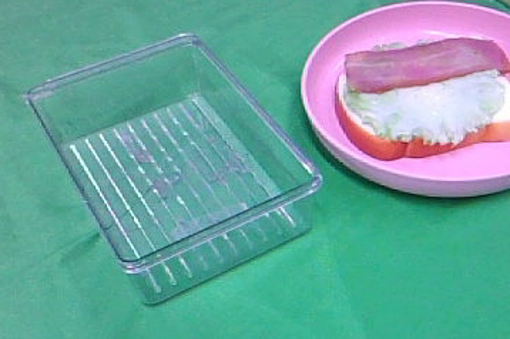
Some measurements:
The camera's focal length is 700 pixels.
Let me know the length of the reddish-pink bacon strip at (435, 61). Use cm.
12.3 cm
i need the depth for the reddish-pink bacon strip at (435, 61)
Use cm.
53.5 cm
